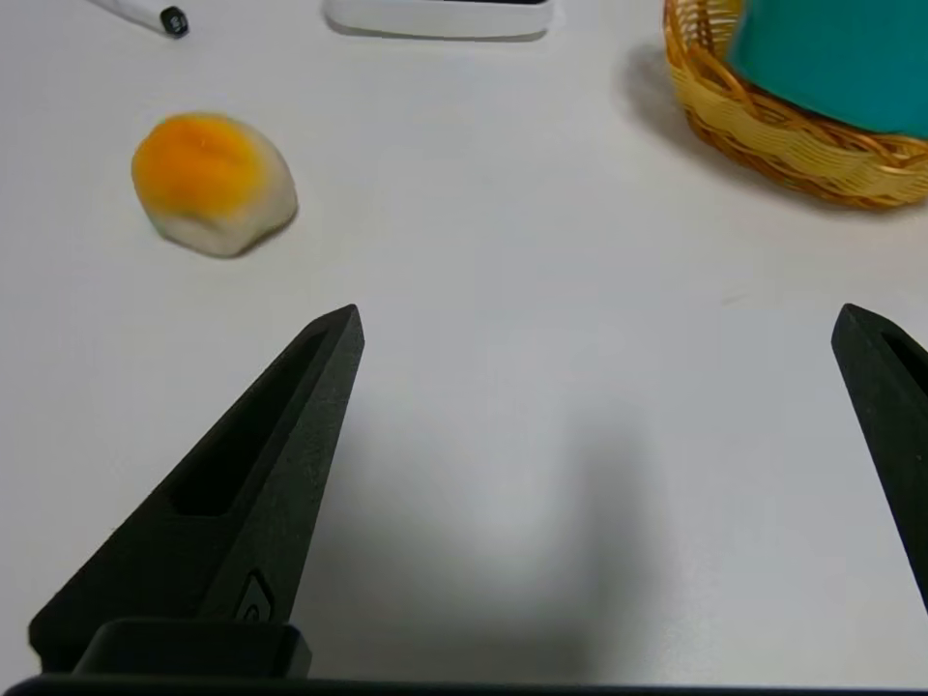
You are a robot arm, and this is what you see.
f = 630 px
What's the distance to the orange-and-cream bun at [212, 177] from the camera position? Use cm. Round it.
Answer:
24 centimeters
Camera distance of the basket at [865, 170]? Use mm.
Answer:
291 millimeters
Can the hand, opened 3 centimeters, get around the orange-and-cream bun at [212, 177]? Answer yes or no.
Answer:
no
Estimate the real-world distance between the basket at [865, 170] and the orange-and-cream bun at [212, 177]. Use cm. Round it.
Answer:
28 centimeters
